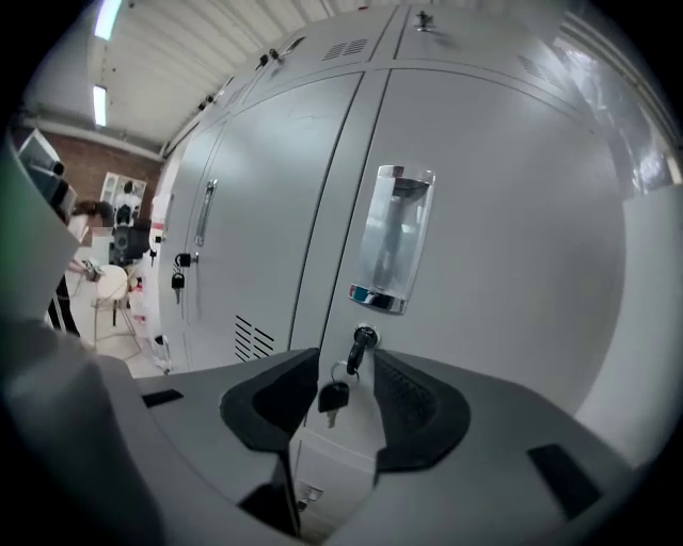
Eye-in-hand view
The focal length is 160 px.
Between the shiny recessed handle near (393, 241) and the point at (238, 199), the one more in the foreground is the shiny recessed handle near (393, 241).
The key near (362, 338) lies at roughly 11.1 centimeters from the camera.
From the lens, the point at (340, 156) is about 12.1 centimeters away.
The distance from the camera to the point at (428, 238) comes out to 9.8 centimeters.
